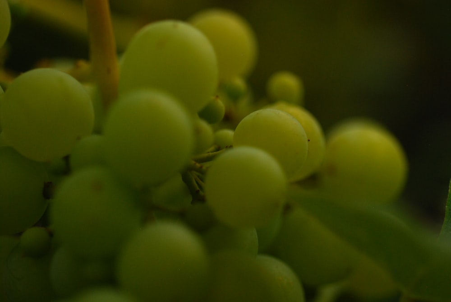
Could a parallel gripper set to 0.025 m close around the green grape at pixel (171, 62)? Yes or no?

Yes.

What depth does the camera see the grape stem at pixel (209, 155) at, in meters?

0.109

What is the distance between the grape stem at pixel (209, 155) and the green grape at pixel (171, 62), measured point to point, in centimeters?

1.6

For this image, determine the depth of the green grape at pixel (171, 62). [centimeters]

10.4

